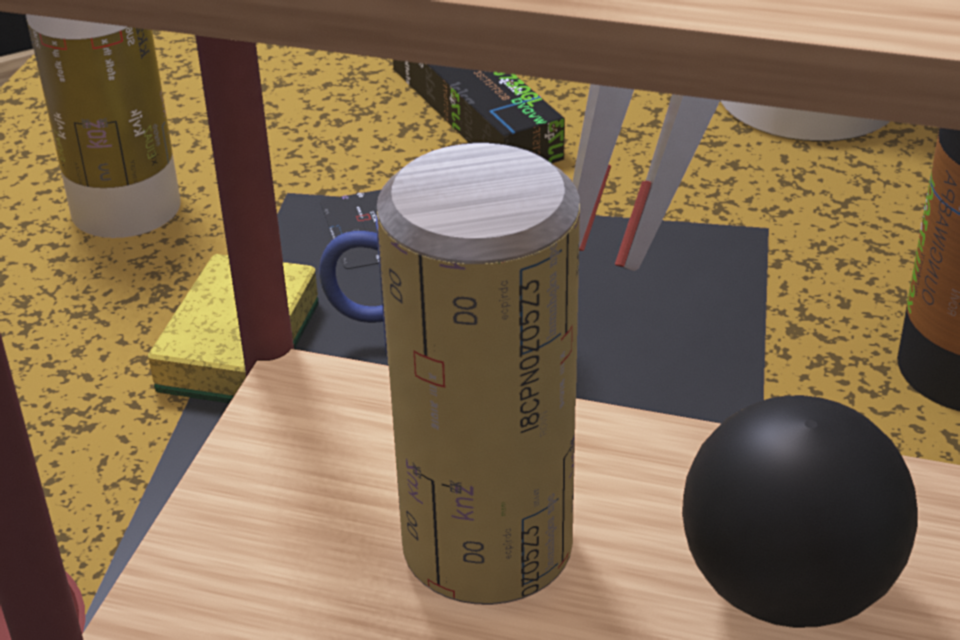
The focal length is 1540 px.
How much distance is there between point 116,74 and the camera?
0.979m

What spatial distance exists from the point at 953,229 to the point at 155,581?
52.0 cm

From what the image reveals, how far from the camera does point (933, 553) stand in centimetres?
47.8

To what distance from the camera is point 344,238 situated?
901 mm

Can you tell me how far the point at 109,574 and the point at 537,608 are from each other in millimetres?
403

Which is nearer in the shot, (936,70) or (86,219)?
(936,70)

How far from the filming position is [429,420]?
1.380ft

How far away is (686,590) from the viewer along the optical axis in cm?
46.8

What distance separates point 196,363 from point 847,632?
524 millimetres

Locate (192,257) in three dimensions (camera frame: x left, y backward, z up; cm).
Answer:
(19.2, -103.0, 4.2)

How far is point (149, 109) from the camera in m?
1.011

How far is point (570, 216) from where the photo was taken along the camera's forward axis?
1.296 feet

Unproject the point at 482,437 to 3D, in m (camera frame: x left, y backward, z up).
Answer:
(-0.001, -0.418, -0.032)

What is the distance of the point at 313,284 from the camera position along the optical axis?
968mm

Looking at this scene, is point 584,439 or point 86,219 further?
point 86,219

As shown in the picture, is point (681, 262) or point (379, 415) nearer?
point (379, 415)

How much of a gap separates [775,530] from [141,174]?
701mm
